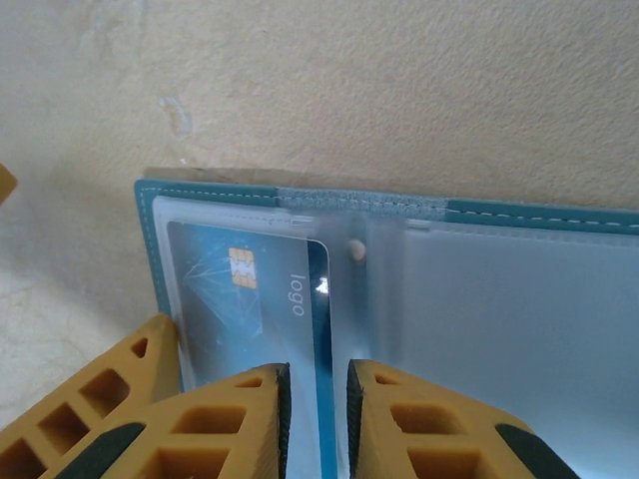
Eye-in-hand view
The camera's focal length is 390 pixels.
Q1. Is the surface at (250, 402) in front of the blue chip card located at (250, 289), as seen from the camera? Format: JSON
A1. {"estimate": true}

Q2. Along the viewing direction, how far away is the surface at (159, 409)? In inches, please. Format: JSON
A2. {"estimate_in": 2.7}

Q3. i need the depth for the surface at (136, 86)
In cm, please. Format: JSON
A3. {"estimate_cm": 12.3}

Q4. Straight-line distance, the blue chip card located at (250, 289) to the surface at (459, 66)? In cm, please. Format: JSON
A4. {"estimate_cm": 7.6}

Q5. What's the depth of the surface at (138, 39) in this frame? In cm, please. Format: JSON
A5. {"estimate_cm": 11.6}

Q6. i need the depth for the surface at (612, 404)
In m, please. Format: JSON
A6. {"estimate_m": 0.078}

